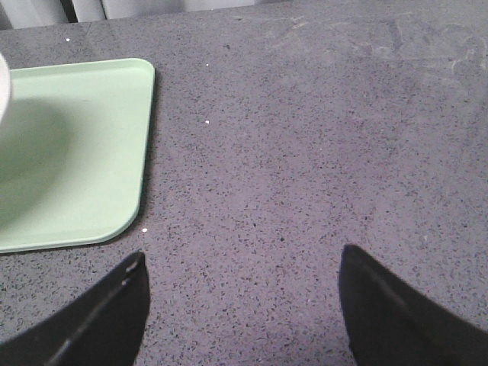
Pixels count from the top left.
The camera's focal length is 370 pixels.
Operator: Which side would I find the green tray at pixel (73,129) on relative to my fingers, left or right? Reply in plain English.
Robot: Left for the green tray at pixel (73,129).
Operator: Distance the end effector must still advance to draw level with the green tray at pixel (73,129) (centimeters)? Reply in plain English.
Robot: 30.3 cm forward.
